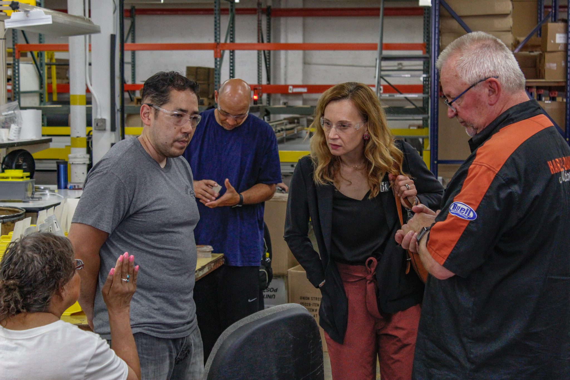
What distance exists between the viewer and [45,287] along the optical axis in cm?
131

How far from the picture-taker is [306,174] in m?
2.13

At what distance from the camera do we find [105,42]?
4.96 metres

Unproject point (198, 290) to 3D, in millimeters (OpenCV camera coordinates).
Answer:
(-451, 525, 2848)

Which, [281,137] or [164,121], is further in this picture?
[281,137]

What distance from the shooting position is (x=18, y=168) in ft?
13.7

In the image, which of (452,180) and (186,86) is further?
(186,86)

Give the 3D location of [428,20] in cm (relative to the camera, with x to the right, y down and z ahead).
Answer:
(195, -230, 739)

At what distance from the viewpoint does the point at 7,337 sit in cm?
127

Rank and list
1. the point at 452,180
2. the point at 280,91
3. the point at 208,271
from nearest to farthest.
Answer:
the point at 452,180, the point at 208,271, the point at 280,91

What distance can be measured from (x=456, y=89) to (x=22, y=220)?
179 centimetres

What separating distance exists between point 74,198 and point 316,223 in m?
1.61

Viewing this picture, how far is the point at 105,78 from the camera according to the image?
16.4ft

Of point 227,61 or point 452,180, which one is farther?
point 227,61

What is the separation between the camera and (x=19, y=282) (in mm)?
1285

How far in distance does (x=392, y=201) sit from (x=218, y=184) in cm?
101

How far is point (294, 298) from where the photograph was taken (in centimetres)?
409

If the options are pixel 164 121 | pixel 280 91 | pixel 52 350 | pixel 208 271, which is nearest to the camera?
pixel 52 350

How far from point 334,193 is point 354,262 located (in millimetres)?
266

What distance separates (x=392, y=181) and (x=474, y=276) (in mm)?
677

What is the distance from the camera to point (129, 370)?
147 cm

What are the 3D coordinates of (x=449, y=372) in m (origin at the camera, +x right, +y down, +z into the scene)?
(0.45, 0.50, 1.51)

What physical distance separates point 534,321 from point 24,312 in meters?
1.27
